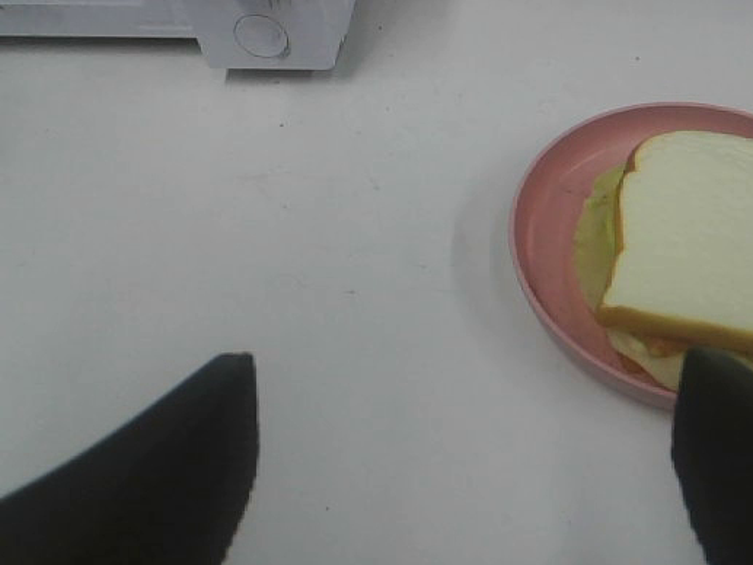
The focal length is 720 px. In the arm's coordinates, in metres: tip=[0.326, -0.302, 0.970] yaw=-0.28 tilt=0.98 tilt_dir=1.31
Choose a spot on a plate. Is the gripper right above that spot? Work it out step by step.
Plate: at (546, 236)
Where the gripper would land: below the image
Offset right in the image ≈ 0.048 m
Offset up in the image ≈ 0.193 m
Image right, in the arm's axes = (cos(yaw), sin(yaw)) = (cos(-0.28), sin(-0.28)) = (0.961, -0.276)
Image up, in the arm's axes = (-sin(yaw), cos(yaw)) = (0.276, 0.961)
Move = offset right × image right + offset up × image up = 0.048 × (0.961, -0.276) + 0.193 × (0.276, 0.961) = (0.099, 0.172) m
New position = tip + move = (0.326, -0.302) + (0.099, 0.172) = (0.425, -0.130) m
Distance to move = √(0.099² + 0.172²) = 0.198 m
Lined up (within 0.02 m)? 0.198 ≥ 0.02, so no
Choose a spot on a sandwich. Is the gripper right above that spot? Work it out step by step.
Sandwich: at (717, 259)
Where the gripper would land: below the image
Offset right in the image ≈ 0.125 m
Offset up in the image ≈ 0.145 m
Image right, in the arm's axes = (cos(yaw), sin(yaw)) = (cos(-0.28), sin(-0.28)) = (0.961, -0.276)
Image up, in the arm's axes = (-sin(yaw), cos(yaw)) = (0.276, 0.961)
Move = offset right × image right + offset up × image up = 0.125 × (0.961, -0.276) + 0.145 × (0.276, 0.961) = (0.160, 0.105) m
New position = tip + move = (0.326, -0.302) + (0.160, 0.105) = (0.486, -0.197) m
Distance to move = √(0.160² + 0.105²) = 0.191 m
Lined up (within 0.02 m)? 0.191 ≥ 0.02, so no
